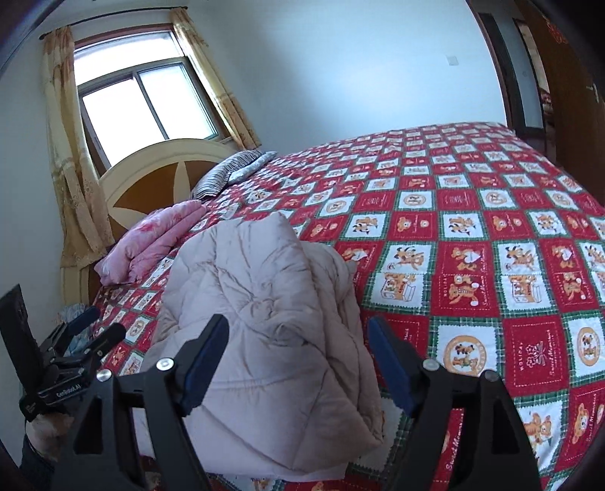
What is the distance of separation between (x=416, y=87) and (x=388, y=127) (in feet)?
1.699

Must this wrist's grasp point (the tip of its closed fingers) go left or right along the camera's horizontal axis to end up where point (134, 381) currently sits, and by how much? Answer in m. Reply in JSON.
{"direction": "left", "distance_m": 0.063}

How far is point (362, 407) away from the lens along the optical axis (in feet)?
0.525

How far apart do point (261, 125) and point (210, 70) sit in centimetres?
93.3

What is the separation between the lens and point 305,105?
2.007 m

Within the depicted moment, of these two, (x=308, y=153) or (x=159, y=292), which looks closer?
(x=159, y=292)

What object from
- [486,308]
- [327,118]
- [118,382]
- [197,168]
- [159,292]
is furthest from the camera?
[327,118]

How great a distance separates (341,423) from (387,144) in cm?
108.4

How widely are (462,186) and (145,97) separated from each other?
209.3 centimetres

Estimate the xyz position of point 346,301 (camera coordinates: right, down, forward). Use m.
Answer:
(0.060, 0.051, 0.264)

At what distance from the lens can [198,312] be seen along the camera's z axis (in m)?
0.224

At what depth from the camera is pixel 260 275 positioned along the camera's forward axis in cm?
21.5

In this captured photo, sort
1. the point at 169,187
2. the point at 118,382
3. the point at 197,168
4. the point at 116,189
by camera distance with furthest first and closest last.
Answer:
the point at 197,168
the point at 169,187
the point at 116,189
the point at 118,382

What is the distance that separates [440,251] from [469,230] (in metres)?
0.087

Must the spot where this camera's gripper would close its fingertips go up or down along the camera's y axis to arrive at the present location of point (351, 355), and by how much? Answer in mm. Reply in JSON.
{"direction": "down", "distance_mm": 43}

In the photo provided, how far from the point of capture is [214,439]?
0.127m

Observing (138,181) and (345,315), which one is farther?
(138,181)

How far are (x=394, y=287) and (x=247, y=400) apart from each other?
0.250 m

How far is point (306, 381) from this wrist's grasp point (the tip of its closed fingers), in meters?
0.051

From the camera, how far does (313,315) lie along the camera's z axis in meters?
0.175

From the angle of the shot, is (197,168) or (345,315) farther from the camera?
(197,168)

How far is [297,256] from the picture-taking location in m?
0.217

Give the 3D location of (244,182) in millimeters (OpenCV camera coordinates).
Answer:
(-307, -453, 1333)

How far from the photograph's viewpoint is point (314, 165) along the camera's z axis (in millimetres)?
1014

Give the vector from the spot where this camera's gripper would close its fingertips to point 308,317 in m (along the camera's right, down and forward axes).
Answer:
(0.009, 0.009, 0.043)

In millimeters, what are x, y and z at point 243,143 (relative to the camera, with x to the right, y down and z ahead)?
(-462, -1025, 1870)

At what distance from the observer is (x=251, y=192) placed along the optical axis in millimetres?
1033
